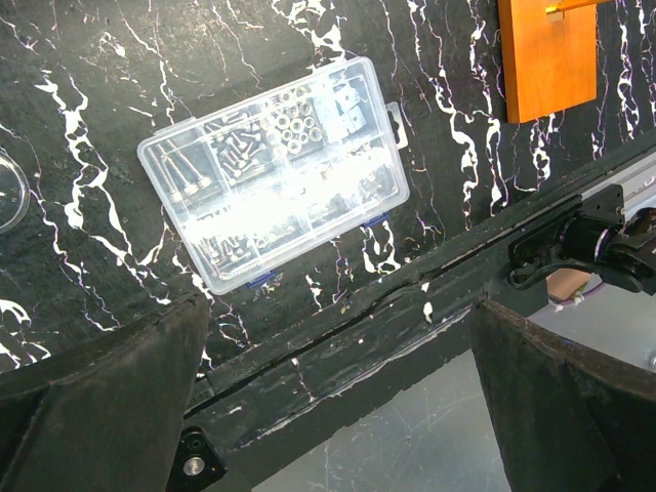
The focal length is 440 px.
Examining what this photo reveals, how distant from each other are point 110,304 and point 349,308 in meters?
0.23

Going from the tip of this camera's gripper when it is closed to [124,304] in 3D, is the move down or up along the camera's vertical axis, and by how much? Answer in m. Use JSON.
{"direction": "down", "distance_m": 0.032}

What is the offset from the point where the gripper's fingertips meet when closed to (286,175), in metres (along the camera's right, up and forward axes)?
(-0.038, 0.078, 0.226)

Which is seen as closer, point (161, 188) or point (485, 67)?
point (161, 188)

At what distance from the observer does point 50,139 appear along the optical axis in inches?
13.19

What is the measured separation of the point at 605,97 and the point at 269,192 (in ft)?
1.50

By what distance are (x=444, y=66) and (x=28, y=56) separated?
0.36 meters

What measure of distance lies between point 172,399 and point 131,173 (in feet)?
0.94

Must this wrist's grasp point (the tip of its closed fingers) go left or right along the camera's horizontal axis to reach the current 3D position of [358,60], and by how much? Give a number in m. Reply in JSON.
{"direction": "right", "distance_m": 0.022}

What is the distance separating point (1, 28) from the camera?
30.8cm

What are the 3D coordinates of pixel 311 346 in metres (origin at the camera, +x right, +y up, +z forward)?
(-0.018, -0.108, 0.473)

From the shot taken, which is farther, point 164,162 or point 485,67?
point 485,67

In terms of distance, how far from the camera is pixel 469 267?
0.53 metres

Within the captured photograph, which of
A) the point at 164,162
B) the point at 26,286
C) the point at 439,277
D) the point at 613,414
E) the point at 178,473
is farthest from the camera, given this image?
the point at 439,277

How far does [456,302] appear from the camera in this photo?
0.54 meters

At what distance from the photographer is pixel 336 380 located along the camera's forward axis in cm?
49.6

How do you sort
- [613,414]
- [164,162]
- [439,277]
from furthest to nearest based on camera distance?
[439,277]
[164,162]
[613,414]

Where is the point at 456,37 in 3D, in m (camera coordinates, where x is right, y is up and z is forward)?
(0.130, 0.210, 0.442)

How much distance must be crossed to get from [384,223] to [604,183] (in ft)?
1.11

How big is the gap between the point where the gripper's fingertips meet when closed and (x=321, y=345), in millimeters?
341

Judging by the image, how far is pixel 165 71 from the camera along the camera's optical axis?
35.2 cm

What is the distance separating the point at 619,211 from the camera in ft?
1.94

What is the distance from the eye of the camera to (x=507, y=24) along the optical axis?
0.45 m

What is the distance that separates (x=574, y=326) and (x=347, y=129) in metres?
0.48

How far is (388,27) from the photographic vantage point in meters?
0.41

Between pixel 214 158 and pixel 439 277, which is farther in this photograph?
pixel 439 277

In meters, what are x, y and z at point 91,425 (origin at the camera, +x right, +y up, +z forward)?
(-0.044, -0.033, 0.083)
